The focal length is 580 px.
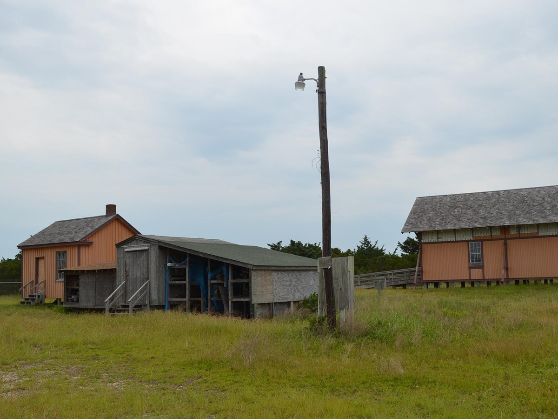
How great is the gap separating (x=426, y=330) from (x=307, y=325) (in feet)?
12.0

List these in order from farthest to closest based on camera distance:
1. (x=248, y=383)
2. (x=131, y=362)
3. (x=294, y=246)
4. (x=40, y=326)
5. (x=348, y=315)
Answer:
1. (x=294, y=246)
2. (x=40, y=326)
3. (x=348, y=315)
4. (x=131, y=362)
5. (x=248, y=383)

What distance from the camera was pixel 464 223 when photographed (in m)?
34.9

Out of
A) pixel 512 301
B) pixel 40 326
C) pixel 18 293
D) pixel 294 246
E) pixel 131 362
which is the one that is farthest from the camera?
pixel 294 246

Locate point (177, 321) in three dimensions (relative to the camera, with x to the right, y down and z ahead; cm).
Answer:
(-302, 335, 1735)

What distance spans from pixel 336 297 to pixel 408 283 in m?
26.6

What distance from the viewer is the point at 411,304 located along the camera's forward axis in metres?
21.3

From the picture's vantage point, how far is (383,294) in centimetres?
3038

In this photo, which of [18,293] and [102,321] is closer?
[102,321]

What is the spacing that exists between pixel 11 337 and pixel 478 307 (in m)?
14.5

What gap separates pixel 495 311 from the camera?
717 inches

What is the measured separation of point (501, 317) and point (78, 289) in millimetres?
19653

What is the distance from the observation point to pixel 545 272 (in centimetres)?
3263

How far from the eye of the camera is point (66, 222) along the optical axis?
37044 millimetres

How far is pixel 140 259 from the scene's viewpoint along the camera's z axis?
24134mm

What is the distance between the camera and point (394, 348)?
40.9ft

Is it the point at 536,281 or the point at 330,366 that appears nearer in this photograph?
the point at 330,366

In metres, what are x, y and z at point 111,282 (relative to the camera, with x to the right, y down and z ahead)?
(-7.48, 3.26, 26.22)

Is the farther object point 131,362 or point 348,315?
point 348,315

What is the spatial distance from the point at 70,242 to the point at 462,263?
75.9ft

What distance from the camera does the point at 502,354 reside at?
11.2 meters

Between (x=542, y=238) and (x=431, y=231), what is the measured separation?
21.7ft

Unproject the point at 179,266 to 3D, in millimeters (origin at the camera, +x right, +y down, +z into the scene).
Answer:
(-4011, 2320, 23492)
